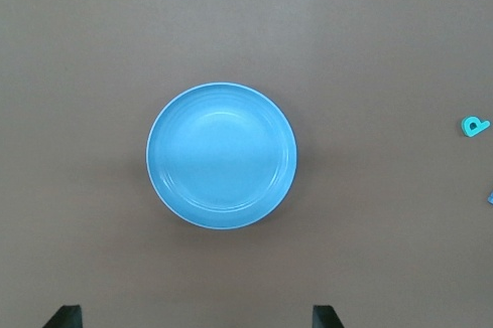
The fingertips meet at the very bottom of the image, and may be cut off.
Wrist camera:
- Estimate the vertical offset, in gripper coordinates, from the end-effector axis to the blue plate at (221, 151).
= up: 5.0 cm
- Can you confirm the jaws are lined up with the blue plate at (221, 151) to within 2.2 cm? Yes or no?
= no
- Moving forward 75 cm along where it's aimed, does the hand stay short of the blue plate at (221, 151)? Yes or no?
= no
